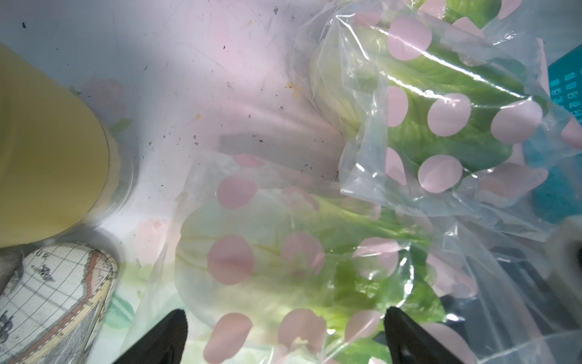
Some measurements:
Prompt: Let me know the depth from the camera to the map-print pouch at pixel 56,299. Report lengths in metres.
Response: That's 0.151 m.

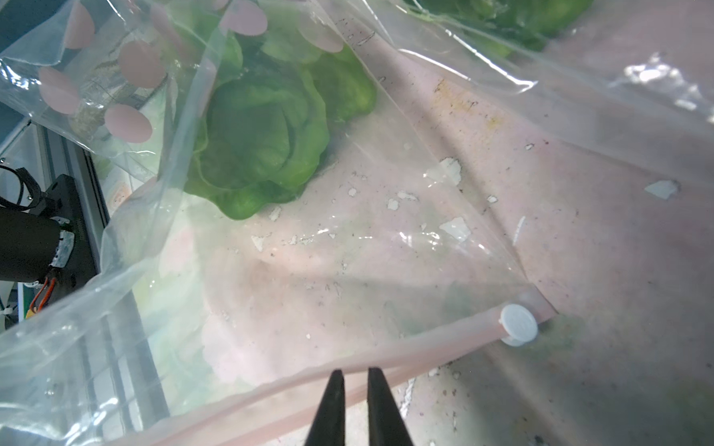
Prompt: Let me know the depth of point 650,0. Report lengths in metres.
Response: That's 0.151 m.

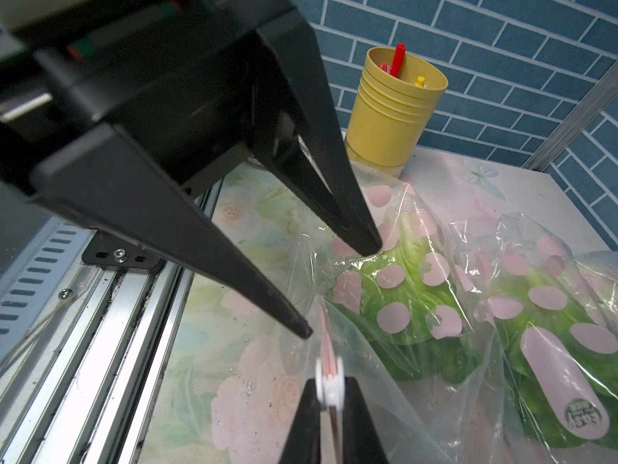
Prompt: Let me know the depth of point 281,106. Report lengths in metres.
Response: That's 0.095 m.

